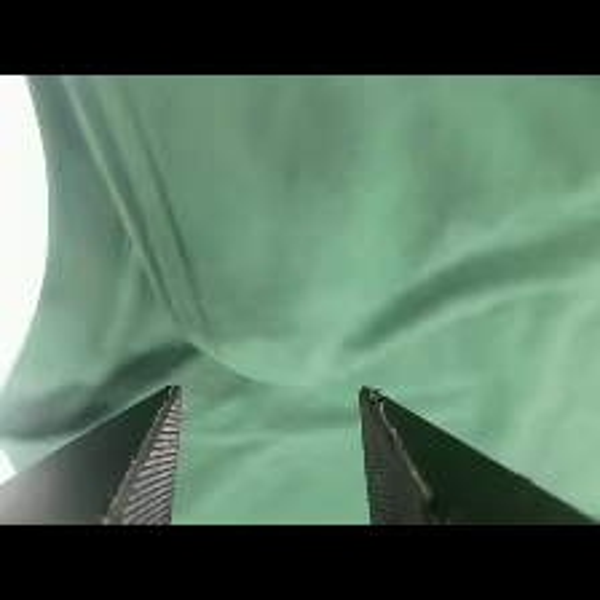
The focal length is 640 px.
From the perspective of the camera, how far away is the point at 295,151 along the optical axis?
189 mm

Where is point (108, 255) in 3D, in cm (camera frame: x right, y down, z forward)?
(-5.0, -1.6, 18.7)

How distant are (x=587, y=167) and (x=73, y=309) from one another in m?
0.18

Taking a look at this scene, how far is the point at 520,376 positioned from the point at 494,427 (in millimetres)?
29

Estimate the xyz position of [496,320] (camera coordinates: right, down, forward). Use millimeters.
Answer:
(87, 4, 258)

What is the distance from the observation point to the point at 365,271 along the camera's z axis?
0.22 m

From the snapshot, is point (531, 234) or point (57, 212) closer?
point (57, 212)

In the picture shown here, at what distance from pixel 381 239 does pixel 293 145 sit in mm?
48

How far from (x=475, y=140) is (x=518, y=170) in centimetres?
2.3

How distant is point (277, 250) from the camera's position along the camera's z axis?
205 millimetres

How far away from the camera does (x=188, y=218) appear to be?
0.620 ft

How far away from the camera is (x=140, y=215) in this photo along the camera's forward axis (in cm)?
18.4

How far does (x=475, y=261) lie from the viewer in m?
0.24

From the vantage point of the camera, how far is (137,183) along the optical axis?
178 millimetres

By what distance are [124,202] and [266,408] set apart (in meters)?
0.10

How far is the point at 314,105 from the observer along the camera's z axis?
18.3cm

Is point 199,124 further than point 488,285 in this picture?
No

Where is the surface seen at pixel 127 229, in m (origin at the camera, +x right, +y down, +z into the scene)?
(-0.044, -0.023, 0.184)

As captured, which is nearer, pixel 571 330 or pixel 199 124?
pixel 199 124

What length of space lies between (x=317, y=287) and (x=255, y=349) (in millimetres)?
30

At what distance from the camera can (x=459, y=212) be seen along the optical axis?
22.2cm
